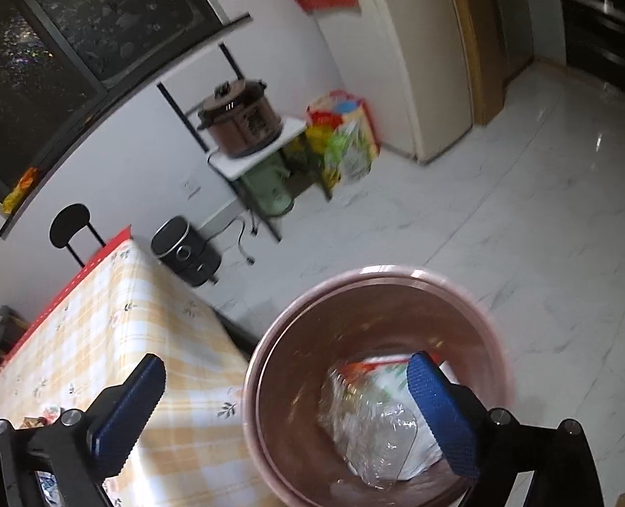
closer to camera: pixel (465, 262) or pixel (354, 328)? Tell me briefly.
Pixel (354, 328), I think.
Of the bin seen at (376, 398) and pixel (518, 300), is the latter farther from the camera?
yes
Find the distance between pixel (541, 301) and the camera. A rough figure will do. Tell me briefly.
I'd say 82 cm.
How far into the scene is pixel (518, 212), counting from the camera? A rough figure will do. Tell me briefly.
106 cm, roughly.
